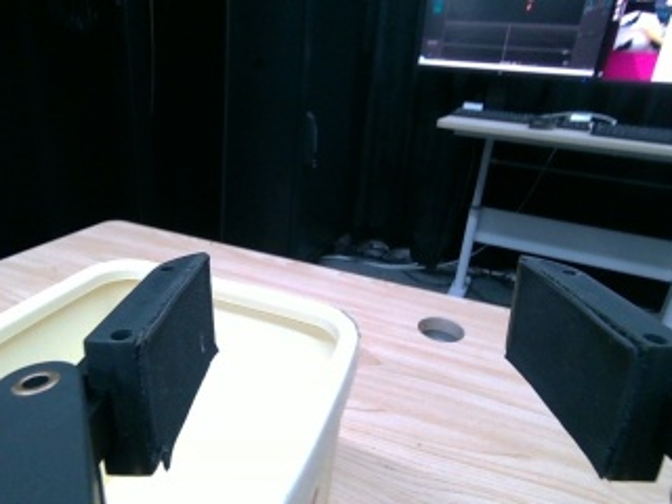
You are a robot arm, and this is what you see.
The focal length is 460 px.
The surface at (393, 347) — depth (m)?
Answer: Maybe 0.463 m.
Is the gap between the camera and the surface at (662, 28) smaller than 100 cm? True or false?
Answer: False.
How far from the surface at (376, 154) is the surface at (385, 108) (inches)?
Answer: Around 8.4 in, point to point.
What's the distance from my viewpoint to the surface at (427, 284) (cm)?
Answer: About 197.5 cm from the camera.
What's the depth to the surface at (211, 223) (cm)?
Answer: Its depth is about 161.6 cm.
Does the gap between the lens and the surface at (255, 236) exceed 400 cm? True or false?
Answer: False.
